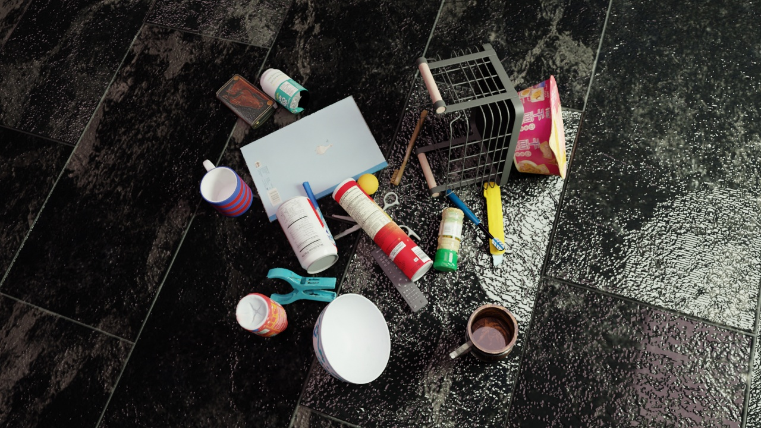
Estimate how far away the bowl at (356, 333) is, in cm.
90.2
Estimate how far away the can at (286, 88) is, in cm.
111.7
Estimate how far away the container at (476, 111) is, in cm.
92.7
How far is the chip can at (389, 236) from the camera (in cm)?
97.0
